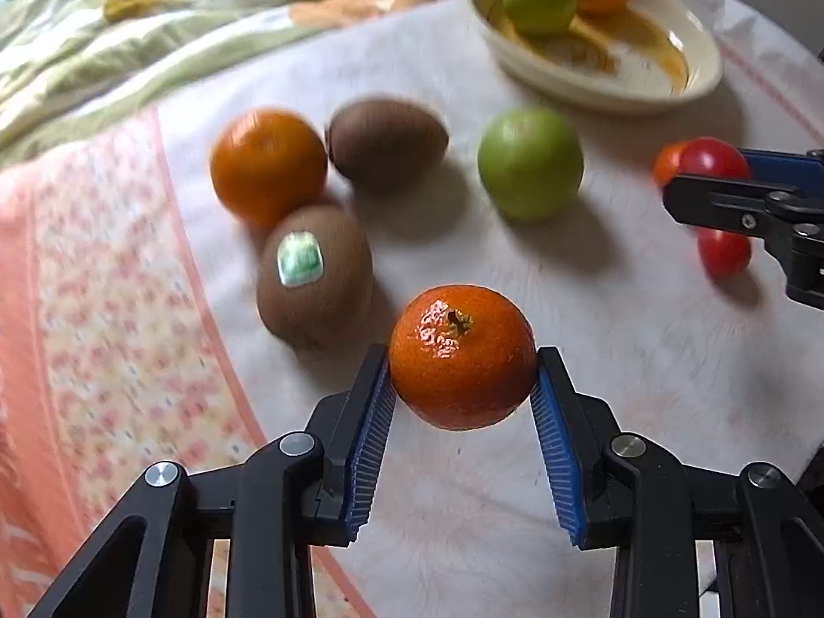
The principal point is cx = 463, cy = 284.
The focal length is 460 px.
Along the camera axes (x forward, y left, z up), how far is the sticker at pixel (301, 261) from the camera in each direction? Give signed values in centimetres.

16.7, 6.1, -0.7

